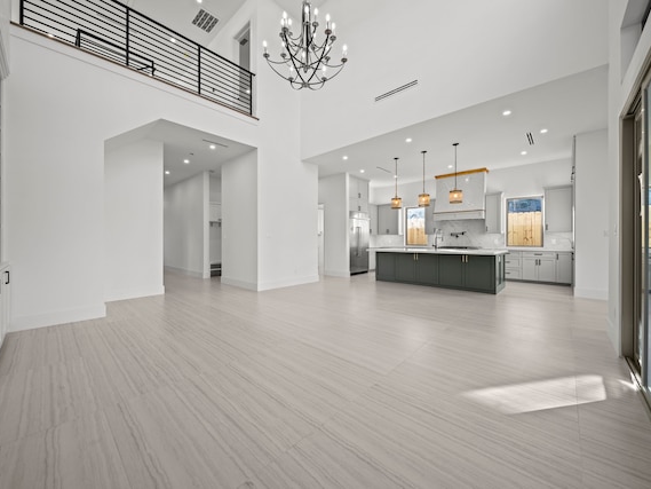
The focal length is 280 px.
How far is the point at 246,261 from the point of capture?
6466 mm

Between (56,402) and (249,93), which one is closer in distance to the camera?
(56,402)

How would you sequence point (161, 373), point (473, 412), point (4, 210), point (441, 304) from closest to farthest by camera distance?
point (473, 412) < point (161, 373) < point (4, 210) < point (441, 304)

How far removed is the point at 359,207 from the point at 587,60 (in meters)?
6.16

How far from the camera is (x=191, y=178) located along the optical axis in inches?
339

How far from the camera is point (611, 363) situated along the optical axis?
2.62 m

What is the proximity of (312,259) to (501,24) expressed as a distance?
5.76 meters

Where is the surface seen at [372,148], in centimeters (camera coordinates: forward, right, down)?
(632, 104, -219)

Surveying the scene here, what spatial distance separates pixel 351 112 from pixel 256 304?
175 inches

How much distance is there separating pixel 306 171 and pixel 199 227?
371 cm

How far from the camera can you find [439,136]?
5.66 m

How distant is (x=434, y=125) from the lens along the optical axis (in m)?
5.06

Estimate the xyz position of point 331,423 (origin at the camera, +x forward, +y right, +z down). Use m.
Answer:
(1.66, 0.03, 1.08)

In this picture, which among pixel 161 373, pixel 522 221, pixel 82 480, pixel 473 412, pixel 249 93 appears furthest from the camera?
pixel 522 221

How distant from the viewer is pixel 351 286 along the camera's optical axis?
6.77m

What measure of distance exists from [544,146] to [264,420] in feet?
25.7

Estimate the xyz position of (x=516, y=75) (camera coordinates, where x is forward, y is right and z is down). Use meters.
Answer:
(3.97, 2.64, -2.36)

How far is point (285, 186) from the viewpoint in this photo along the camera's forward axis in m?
6.82

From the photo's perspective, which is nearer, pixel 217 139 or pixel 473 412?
pixel 473 412

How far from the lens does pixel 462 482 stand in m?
1.26

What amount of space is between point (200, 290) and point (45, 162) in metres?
3.53

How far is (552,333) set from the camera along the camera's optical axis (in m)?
3.43

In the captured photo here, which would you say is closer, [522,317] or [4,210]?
[4,210]
